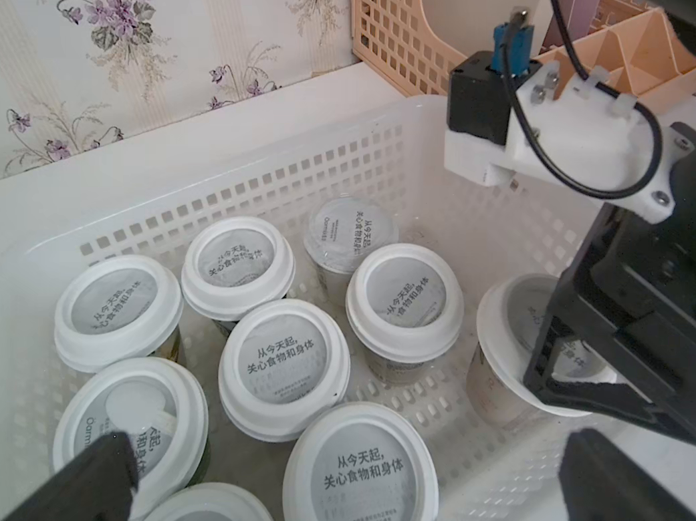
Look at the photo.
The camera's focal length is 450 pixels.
**How far should I advance the hand so its fingertips are level with the basket located at <245, 192>? Answer in a sentence.**
In the gripper's forward direction, the gap from the tips to the basket located at <245, 192> measures 9.2 in.

**quick check: the basket located at <245, 192> left or right of the tool tip
Answer in a sentence.**
For alignment with the basket located at <245, 192>, the direction of travel is left.

